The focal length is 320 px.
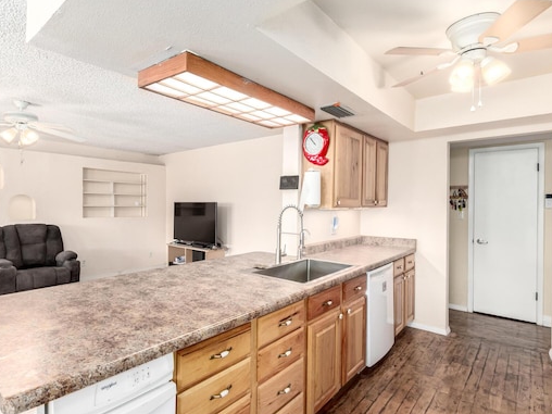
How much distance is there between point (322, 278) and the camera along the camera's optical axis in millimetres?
2092

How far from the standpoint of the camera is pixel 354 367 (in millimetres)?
2386

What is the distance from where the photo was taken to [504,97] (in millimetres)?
2883

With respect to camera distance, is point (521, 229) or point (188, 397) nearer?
point (188, 397)

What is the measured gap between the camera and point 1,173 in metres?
4.46

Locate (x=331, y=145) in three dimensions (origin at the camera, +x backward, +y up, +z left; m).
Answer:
(-2.80, 0.53, -0.47)

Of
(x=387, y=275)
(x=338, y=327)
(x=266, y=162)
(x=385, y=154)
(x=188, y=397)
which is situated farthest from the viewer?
(x=266, y=162)

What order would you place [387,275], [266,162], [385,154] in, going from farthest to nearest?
1. [266,162]
2. [385,154]
3. [387,275]

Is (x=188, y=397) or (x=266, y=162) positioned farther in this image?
(x=266, y=162)

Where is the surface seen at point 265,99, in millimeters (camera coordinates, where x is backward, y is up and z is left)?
(-2011, 676, 70)

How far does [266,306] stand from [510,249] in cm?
372

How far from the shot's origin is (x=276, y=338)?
1658 millimetres

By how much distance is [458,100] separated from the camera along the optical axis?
3.06 metres

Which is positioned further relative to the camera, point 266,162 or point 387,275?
point 266,162

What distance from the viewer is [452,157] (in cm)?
435

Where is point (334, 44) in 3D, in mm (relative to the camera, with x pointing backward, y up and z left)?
(-1898, 954, -334)

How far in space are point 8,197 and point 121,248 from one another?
1857mm

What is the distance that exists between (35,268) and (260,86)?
4.18m

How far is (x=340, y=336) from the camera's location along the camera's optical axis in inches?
86.9

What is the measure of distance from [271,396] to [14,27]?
7.87 ft

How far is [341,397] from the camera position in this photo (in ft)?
7.62

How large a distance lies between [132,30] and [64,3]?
265mm

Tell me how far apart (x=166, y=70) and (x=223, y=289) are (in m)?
1.19
